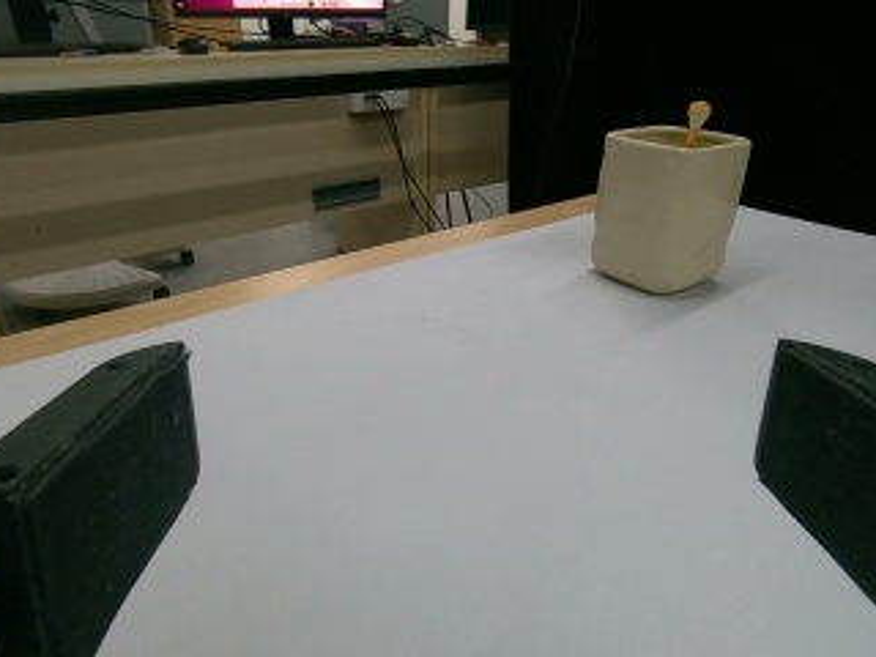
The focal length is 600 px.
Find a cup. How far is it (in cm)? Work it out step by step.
Position in the image: (669, 184)
Endpoints: (599, 198), (731, 220)
Apparent span = √((731 - 599)² + (220 - 198)²) = 134 px
True span ≈ 9.4 cm
Depth = focal length × true span / apparent span = 600 × 9.4 / 134 = 42.1 cm
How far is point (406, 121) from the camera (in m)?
1.625
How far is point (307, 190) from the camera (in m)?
1.569
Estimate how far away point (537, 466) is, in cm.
27.3
